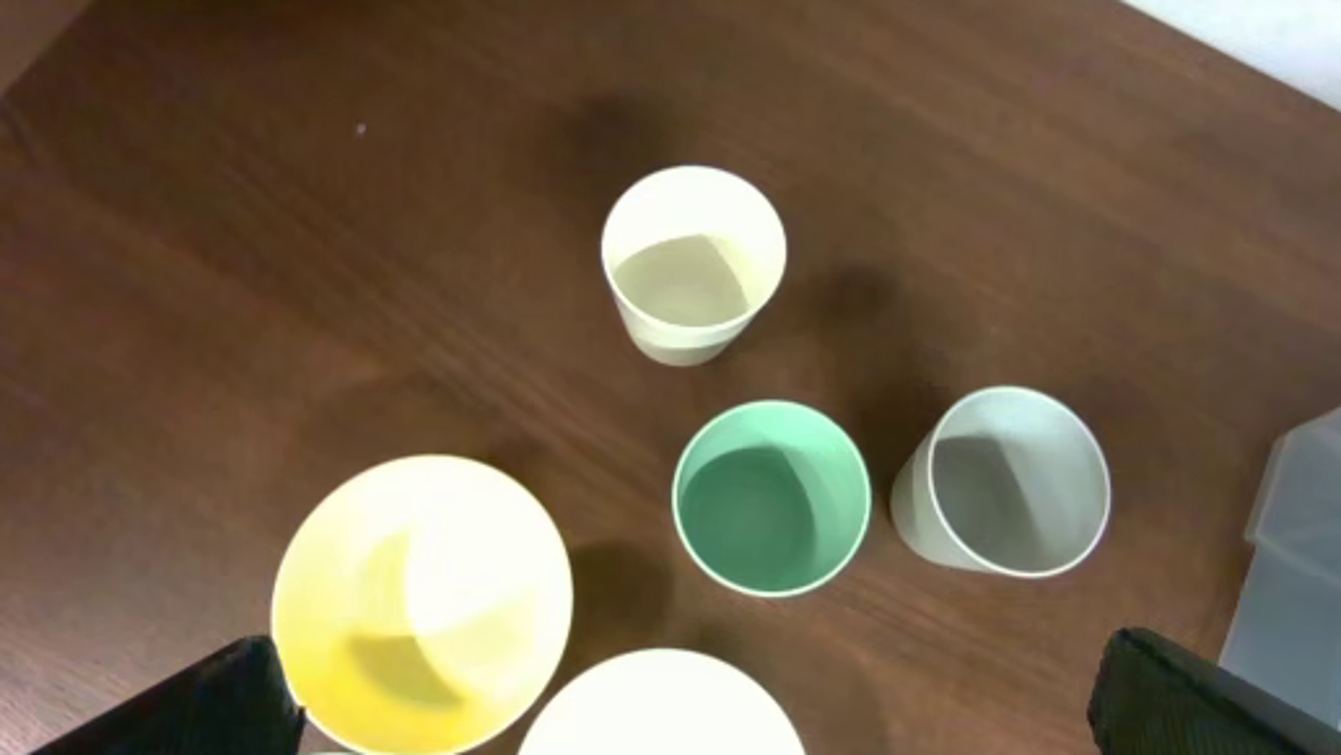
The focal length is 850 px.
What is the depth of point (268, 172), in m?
0.442
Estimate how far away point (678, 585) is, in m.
0.398
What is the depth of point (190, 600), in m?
0.378
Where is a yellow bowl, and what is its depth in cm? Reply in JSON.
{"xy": [426, 582], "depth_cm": 38.7}
